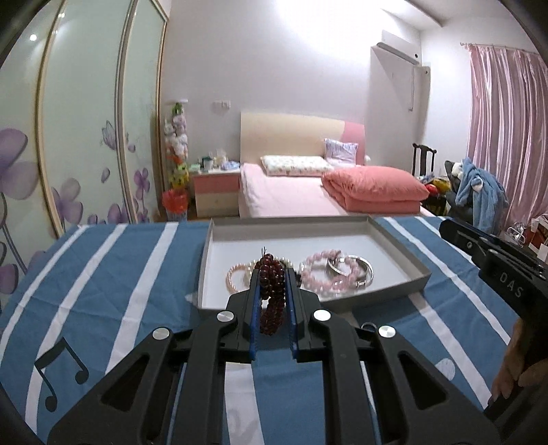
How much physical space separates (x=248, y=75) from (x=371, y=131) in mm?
1636

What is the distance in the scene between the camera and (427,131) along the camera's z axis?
7.453 ft

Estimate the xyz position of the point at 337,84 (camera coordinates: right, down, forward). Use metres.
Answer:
(0.737, -1.591, 1.980)

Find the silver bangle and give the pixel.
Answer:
[351,269]

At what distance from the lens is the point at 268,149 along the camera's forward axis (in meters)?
2.123

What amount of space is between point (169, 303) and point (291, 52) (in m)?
2.481

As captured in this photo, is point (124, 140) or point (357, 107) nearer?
point (124, 140)

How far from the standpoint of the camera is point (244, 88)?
1.851 metres

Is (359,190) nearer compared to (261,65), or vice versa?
(359,190)

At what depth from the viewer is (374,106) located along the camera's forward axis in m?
2.167

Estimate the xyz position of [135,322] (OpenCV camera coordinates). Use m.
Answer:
(-0.164, 0.120, 0.191)

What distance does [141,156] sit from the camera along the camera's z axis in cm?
148.3

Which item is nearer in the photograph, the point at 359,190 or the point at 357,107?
the point at 359,190

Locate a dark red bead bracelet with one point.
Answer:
(272,291)

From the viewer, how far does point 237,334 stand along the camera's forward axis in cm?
6.8

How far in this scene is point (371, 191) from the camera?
3.921 feet

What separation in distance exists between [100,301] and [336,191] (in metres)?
1.477

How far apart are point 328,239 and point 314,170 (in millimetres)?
1585

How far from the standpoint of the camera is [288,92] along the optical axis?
1951mm
